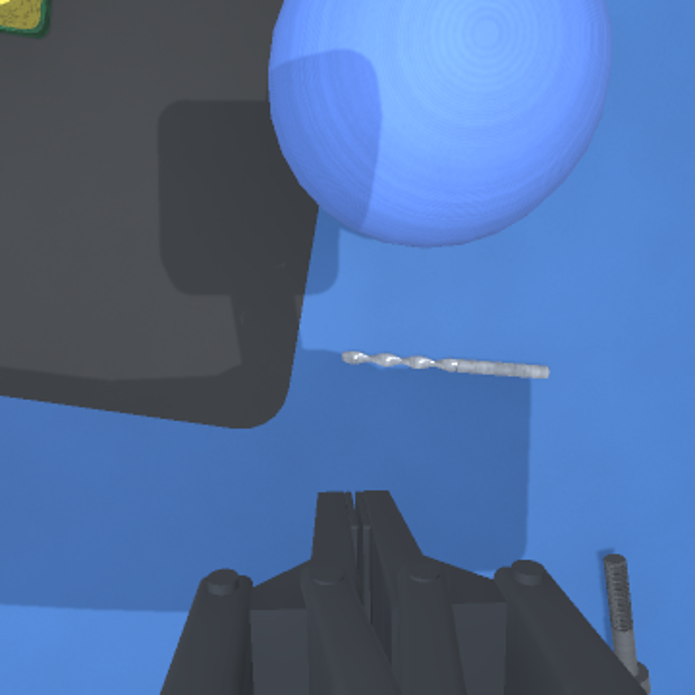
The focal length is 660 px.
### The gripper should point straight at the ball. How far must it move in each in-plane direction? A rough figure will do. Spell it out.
One centimetre to the right, then eight centimetres up

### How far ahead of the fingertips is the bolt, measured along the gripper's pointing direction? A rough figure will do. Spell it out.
Four centimetres

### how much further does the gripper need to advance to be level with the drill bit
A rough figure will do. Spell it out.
Five centimetres

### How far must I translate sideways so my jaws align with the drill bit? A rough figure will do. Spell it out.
Three centimetres to the right

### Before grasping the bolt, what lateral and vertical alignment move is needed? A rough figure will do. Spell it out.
Eight centimetres to the right, then five centimetres down

